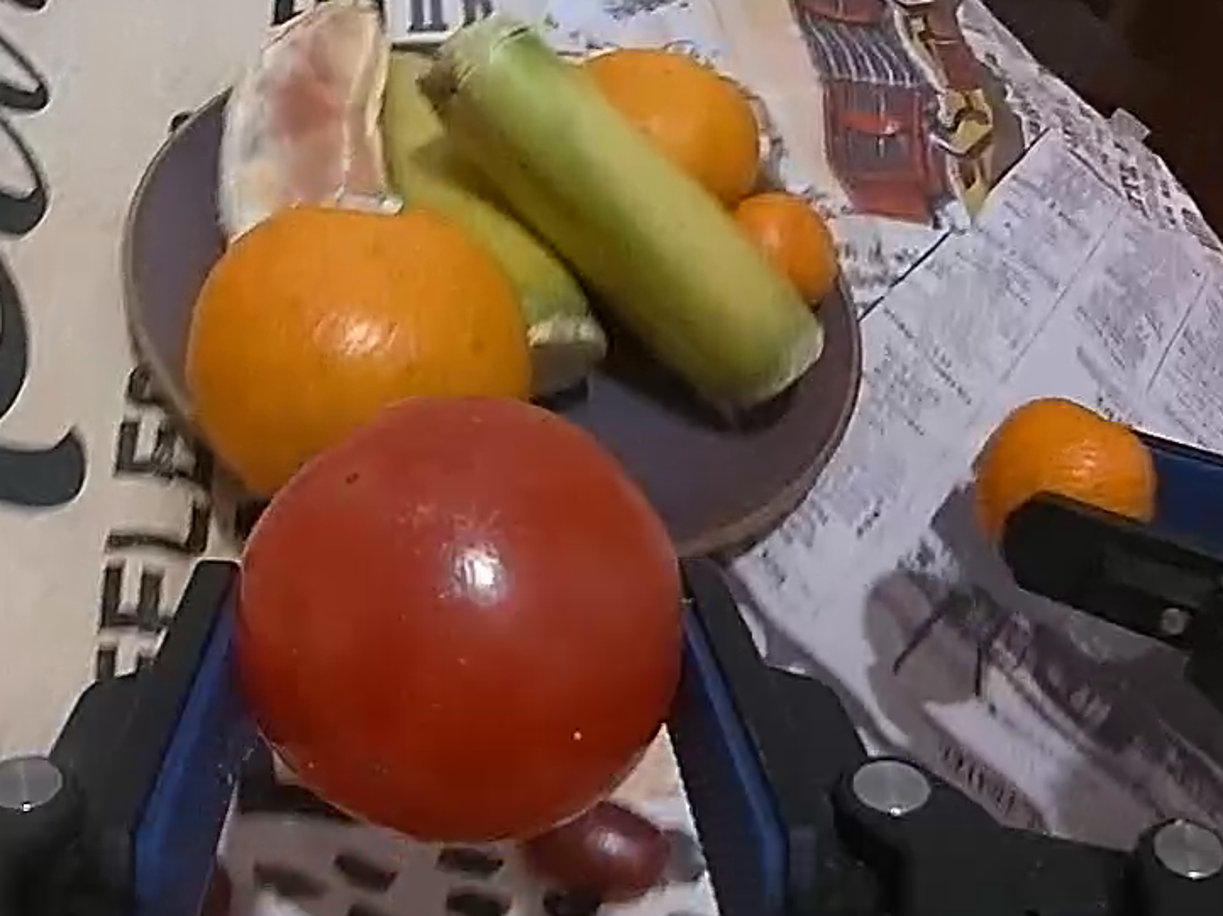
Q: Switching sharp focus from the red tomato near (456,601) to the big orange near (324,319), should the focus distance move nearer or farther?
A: farther
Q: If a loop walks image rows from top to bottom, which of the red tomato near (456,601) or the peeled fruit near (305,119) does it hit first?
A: the peeled fruit
